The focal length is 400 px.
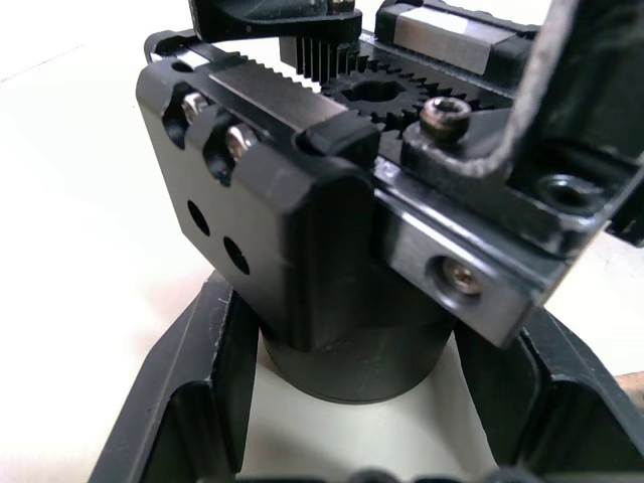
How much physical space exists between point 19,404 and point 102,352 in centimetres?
1.8

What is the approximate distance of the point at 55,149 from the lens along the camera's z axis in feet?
0.50

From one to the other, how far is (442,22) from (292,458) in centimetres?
8.6

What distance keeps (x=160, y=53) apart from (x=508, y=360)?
0.08m

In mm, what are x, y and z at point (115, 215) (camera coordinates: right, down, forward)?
(-66, -8, 126)

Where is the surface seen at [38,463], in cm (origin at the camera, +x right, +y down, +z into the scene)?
(-5.7, 4.5, 7.9)

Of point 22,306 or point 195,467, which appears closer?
point 195,467

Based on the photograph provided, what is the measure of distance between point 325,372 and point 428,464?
3.0cm

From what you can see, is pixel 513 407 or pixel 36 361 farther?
pixel 36 361

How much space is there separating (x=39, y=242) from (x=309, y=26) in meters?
0.10

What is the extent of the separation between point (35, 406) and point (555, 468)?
0.336 feet

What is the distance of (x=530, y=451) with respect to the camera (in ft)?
0.21

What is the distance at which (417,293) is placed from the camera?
0.06 m

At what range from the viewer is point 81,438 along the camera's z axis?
0.08 metres

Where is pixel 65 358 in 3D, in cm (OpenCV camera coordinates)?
(-6.1, 2.8, 9.4)

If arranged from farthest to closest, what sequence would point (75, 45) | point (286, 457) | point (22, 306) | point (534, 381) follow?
1. point (75, 45)
2. point (22, 306)
3. point (286, 457)
4. point (534, 381)

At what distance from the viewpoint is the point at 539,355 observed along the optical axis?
0.194 ft

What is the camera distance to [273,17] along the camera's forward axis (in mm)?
64

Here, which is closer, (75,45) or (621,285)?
(621,285)

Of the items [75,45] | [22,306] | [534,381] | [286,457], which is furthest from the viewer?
[75,45]

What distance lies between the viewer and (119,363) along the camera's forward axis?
0.09m

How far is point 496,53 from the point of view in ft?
0.20

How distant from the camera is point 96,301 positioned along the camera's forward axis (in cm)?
10.4
